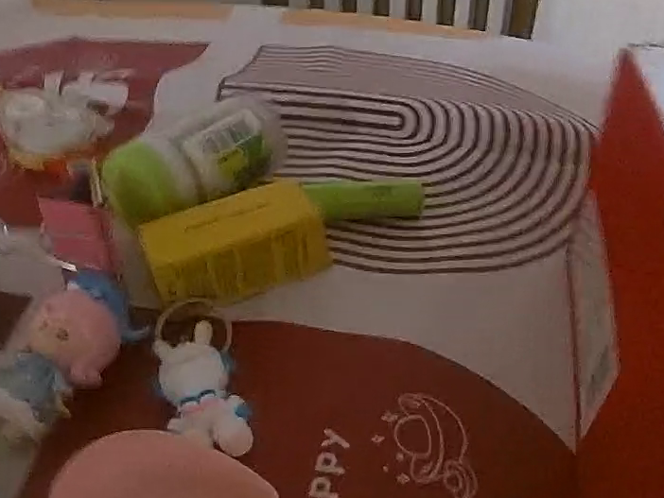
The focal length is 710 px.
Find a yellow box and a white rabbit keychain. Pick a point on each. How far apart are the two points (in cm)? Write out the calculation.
Yellow box: pixel (231, 249), depth ≈ 27.0 cm
White rabbit keychain: pixel (194, 371), depth ≈ 24.8 cm
Offset across the image ≈ 4.8 cm
Depth offset = 27.0 - 24.8 = 2.2 cm
Total distance = √(offset across the image² + depth offset²) = √(4.8² + 2.2²) = 5.3 cm
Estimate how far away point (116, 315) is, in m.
0.263
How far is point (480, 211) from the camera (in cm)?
32.3
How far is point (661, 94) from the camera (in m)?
0.235
